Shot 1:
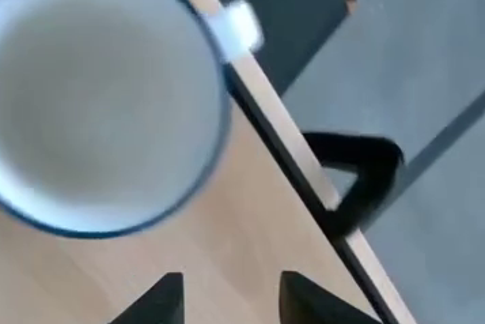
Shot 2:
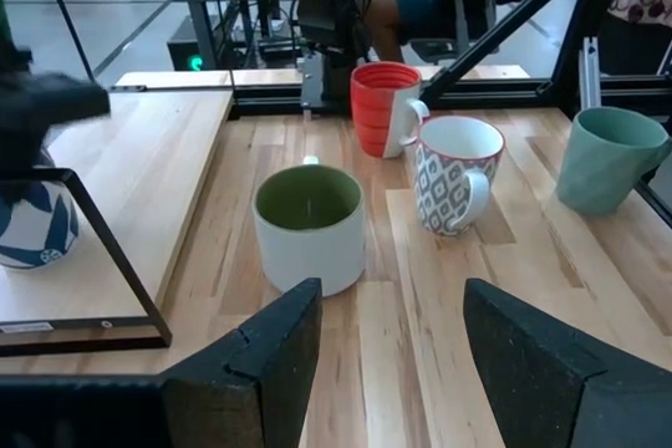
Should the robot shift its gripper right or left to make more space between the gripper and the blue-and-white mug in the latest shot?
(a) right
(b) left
a
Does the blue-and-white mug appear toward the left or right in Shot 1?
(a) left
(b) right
a
